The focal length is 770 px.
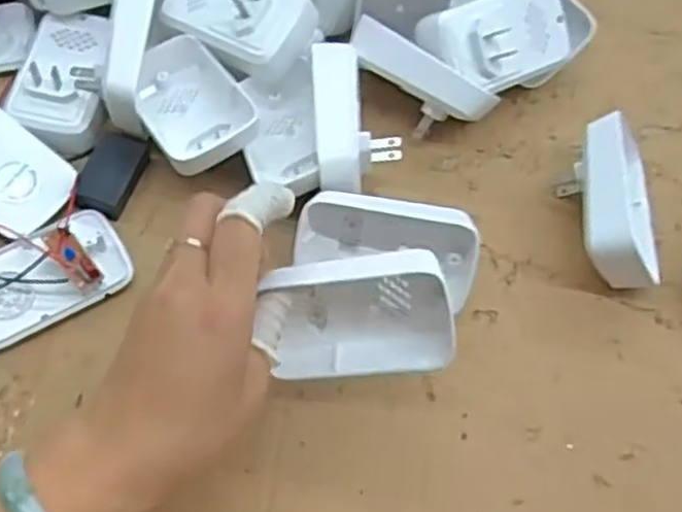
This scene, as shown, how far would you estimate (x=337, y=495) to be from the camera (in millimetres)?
402

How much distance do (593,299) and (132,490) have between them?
0.924ft

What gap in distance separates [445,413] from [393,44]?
22.0 cm

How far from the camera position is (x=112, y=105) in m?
0.439

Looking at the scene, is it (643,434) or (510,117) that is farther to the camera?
(510,117)

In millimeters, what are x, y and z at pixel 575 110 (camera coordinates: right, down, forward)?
(154, -96, 527)

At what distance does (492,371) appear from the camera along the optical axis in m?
0.435

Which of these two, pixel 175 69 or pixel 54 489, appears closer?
pixel 54 489

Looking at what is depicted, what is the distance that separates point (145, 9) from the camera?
1.473 feet

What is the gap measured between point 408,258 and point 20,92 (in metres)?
0.268

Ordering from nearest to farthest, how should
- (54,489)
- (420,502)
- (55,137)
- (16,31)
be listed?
(54,489)
(420,502)
(55,137)
(16,31)

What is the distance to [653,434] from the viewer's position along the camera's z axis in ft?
1.407

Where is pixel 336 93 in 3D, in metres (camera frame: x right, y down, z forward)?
(-0.003, -0.092, 0.438)

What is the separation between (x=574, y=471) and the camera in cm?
41.5

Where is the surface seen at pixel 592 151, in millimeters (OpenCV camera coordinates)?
(142, -59, 454)

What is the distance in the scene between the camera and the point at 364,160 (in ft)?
1.469

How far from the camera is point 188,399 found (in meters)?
0.313

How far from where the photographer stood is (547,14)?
484 mm

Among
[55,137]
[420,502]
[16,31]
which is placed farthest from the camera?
[16,31]

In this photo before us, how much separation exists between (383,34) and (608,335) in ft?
0.718

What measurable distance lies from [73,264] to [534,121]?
30.6cm

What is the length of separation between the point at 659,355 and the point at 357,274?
0.633 feet

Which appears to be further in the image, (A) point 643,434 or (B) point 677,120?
(B) point 677,120
